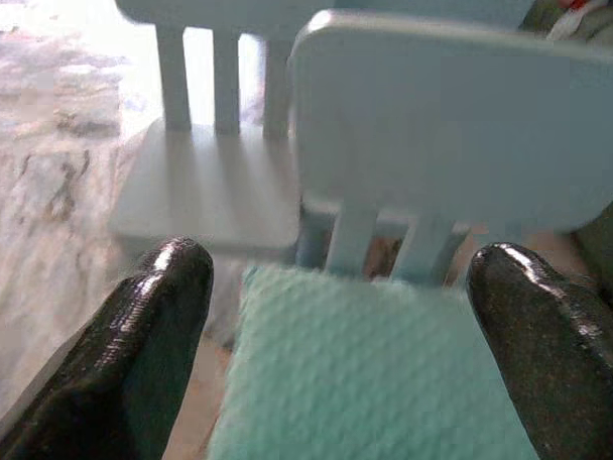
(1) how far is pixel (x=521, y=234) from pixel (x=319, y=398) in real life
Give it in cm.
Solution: 29.9cm.
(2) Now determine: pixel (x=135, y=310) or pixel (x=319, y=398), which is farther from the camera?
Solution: Pixel (x=319, y=398).
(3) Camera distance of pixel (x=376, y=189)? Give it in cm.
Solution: 43.2cm.
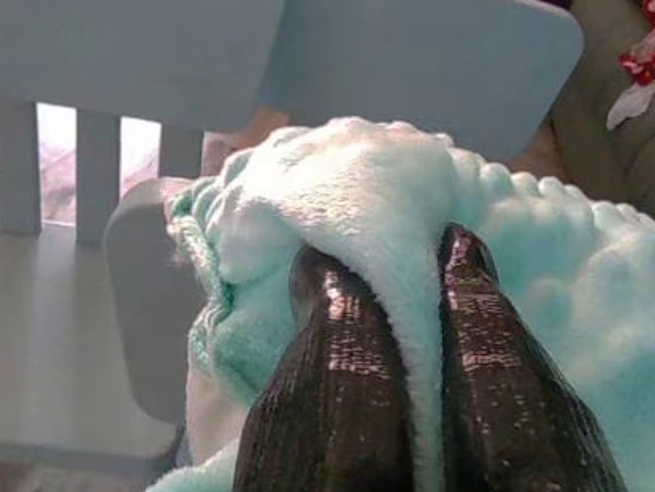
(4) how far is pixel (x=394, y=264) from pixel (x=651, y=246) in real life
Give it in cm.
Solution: 7.9cm.
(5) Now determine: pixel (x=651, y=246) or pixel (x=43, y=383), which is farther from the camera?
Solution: Pixel (x=43, y=383).
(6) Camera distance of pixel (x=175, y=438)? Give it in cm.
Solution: 64.2cm.
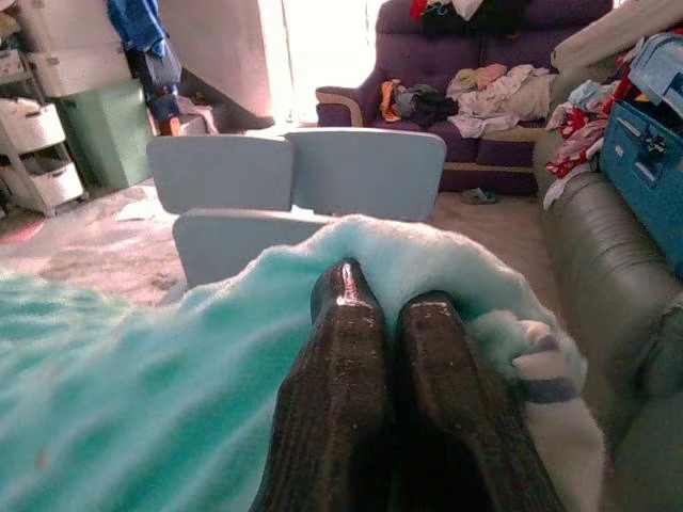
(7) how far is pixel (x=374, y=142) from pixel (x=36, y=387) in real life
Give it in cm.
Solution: 83.9cm.
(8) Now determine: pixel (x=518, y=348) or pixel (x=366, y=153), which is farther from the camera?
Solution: Pixel (x=366, y=153).
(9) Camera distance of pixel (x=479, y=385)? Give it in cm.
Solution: 6.1cm.
